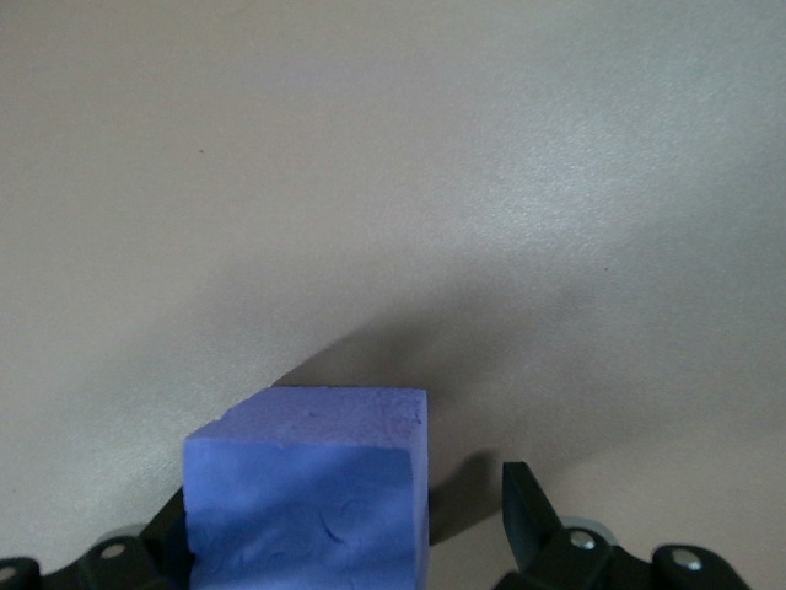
Measured sideways from the fingers, the position of the purple block is 1.0cm to the left.
